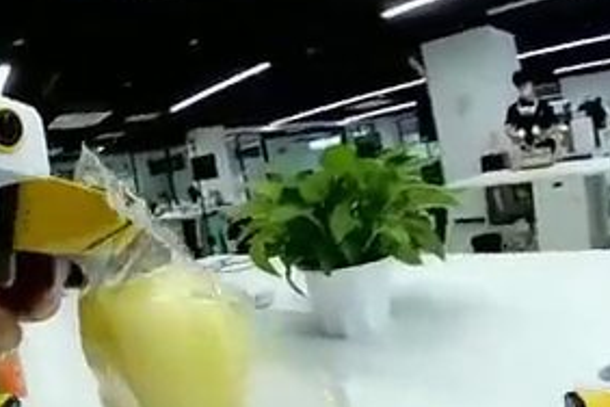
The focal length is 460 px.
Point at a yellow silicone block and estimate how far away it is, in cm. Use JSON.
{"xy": [167, 340], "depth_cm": 11.1}
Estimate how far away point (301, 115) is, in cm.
580.7
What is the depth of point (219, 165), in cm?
584.6
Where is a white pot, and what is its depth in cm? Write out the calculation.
Location: (349, 302)
Edge pixels: (313, 308), (390, 296)
Apparent size = √((390 − 313)² + (308 − 296)²) = 78 px
Real size ≈ 13.4 cm
Depth = focal length × real size ÷ apparent size = 460 × 13.4 ÷ 78 = 79.0 cm
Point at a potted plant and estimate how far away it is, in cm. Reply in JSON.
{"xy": [336, 221], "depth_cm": 64.7}
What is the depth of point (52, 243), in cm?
14.5
